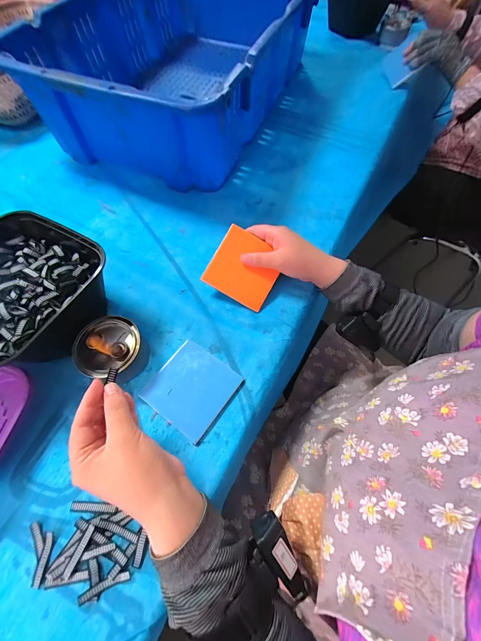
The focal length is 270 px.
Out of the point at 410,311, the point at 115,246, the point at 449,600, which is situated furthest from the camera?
the point at 115,246

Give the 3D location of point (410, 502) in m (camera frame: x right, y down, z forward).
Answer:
(0.121, 0.130, 0.189)

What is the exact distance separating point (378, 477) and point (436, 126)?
4.412 feet

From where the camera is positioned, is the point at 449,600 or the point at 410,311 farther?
the point at 410,311

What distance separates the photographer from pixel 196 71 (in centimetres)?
76.1

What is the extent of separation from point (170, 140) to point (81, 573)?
0.58 meters

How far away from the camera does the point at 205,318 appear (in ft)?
1.32

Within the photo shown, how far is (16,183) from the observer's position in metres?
0.55

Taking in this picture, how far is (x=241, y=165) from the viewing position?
55.6cm

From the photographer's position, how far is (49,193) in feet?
1.76

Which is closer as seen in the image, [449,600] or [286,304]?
[449,600]

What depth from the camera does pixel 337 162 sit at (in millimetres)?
581

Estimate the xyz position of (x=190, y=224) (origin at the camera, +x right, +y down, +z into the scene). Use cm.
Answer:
(-9.0, -17.5, 48.5)

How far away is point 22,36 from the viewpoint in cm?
48.5

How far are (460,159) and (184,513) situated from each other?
3.926 feet

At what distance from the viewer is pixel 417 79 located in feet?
2.45

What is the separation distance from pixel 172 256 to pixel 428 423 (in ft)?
1.35

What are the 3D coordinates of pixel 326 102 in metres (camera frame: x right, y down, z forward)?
(0.217, -0.552, 0.672)

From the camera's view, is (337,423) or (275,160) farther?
(275,160)

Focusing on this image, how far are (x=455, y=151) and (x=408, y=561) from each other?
1.18m

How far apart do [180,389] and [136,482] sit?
13.9cm

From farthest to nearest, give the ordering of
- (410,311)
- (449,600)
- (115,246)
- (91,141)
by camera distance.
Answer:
(91,141) > (115,246) > (410,311) > (449,600)

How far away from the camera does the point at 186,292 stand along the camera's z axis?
1.390ft
